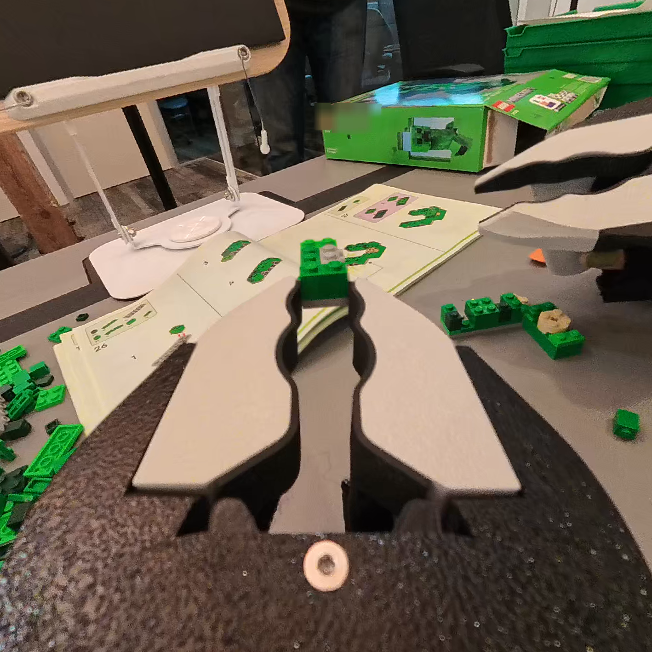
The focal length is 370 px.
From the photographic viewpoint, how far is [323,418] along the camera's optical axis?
212 millimetres

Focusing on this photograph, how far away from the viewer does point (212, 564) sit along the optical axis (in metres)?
0.051

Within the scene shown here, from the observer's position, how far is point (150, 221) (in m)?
0.496

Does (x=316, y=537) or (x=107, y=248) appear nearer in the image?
(x=316, y=537)

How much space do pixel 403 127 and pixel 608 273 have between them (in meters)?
0.356

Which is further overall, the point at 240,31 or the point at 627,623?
the point at 240,31

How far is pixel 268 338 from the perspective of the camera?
0.320 feet

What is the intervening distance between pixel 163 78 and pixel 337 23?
1098 millimetres

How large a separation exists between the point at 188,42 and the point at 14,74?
5.60 inches

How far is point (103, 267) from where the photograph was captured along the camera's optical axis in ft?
1.303

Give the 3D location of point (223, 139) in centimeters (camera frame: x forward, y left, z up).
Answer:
(41.6, 11.9, 21.6)

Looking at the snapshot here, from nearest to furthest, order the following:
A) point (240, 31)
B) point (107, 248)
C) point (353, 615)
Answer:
point (353, 615) < point (240, 31) < point (107, 248)

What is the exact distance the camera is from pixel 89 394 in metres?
0.252

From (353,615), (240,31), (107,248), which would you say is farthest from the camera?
(107,248)

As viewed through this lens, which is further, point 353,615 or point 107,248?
point 107,248

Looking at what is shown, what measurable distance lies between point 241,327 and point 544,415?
170 mm

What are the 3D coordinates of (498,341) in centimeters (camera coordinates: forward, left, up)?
(23.6, -10.8, -0.9)

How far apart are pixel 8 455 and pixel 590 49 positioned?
0.758 metres

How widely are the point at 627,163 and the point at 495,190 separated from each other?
6.2 cm

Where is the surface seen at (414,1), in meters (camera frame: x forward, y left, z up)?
(1.145, -0.281, 1.047)

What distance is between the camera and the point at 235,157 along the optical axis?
11.026 ft

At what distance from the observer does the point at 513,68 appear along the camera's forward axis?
1.890 feet

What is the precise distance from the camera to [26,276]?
0.421 meters
